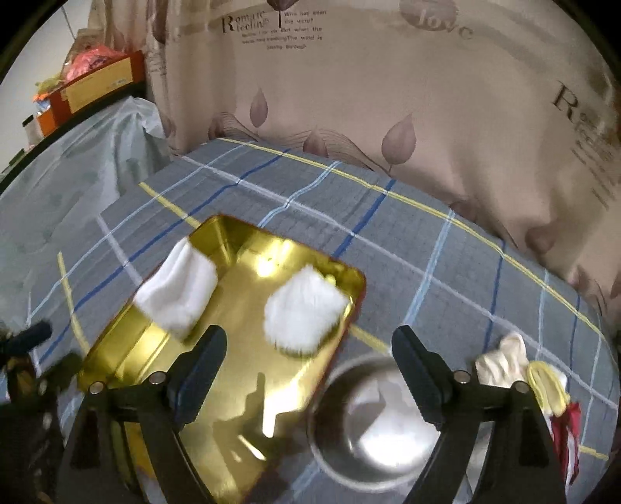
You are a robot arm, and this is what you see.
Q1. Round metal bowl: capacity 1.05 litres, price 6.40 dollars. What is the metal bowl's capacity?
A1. The metal bowl's capacity is 1.05 litres.

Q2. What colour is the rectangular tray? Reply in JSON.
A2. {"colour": "gold"}

Q3. How far away does the fluffy white sock @ (304, 314) sit from the point where this was shot?
A3. 187 millimetres

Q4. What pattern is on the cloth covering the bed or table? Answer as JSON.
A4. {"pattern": "plaid of crossing stripes"}

Q5. Report the point-to-point distance between the gold tray @ (240, 362) and the fluffy white sock @ (304, 314).
A5. 74 millimetres

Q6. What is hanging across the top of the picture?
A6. A printed curtain

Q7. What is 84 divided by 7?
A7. 84 divided by 7 is 12.

